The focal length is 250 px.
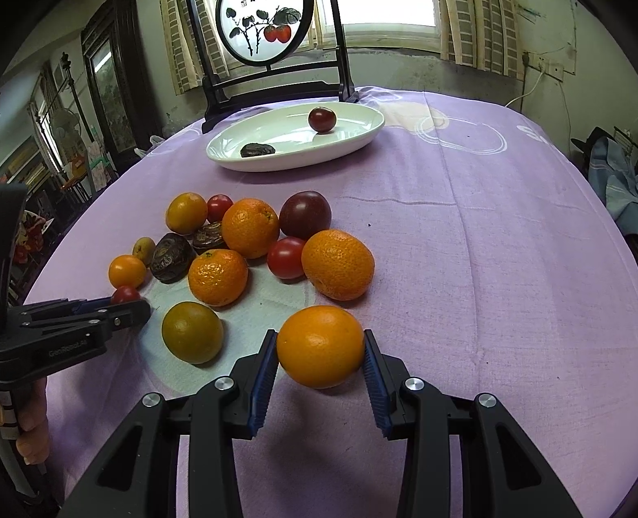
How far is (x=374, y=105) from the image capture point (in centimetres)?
42.5

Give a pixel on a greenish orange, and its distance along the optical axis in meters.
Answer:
(192,331), 0.121 meters

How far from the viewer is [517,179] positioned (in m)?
0.22

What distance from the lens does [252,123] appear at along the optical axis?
391 millimetres

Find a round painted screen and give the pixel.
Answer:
[263, 27]

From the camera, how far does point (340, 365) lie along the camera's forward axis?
0.09m

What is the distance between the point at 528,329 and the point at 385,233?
129 mm

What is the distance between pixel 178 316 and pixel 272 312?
0.200 ft

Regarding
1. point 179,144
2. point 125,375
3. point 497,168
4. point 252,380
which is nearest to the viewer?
point 252,380

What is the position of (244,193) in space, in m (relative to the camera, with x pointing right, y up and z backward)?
(-0.083, 0.073, -0.264)

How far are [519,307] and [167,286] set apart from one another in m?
0.27

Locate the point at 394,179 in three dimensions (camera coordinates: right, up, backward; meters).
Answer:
(0.077, 0.082, -0.243)

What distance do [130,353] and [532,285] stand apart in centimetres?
30.7

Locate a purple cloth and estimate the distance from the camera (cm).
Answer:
(482, 239), 17.1 cm

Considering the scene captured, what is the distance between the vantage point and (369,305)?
5.95 inches

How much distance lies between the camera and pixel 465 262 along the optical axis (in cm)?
16.0

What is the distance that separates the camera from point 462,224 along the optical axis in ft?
0.61

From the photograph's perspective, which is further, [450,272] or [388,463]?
[450,272]

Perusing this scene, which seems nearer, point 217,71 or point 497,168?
point 497,168

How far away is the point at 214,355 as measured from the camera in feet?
0.43
